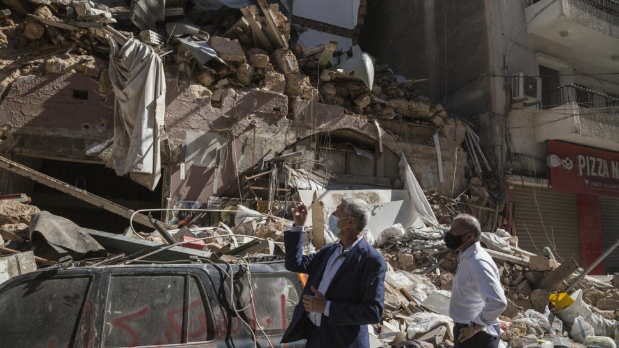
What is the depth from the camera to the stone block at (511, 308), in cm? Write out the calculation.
Opposite edges: (513, 301), (507, 317)
Real size across the view ≈ 25.1 cm
Apparent size = √((513 - 507)² + (317 - 301)²) = 17 px
Focal length ≈ 450 px
Distance = focal length × real size / apparent size = 450 × 25.1 / 17 = 664.4 cm
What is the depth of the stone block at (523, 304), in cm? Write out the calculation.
Opposite edges: (512, 302), (531, 304)
Real size across the view ≈ 30.3 cm
Apparent size = √((531 - 512)² + (304 - 302)²) = 19 px
Distance = focal length × real size / apparent size = 450 × 30.3 / 19 = 717.6 cm
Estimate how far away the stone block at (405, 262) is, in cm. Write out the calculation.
Opposite edges: (406, 252), (406, 270)
Real size across the view ≈ 30.9 cm
Apparent size = 270 - 252 = 18 px
Distance = focal length × real size / apparent size = 450 × 30.9 / 18 = 772.5 cm
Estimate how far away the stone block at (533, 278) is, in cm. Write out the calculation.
Opposite edges: (524, 275), (543, 275)
Real size across the view ≈ 33.3 cm
Apparent size = 543 - 524 = 19 px
Distance = focal length × real size / apparent size = 450 × 33.3 / 19 = 788.7 cm
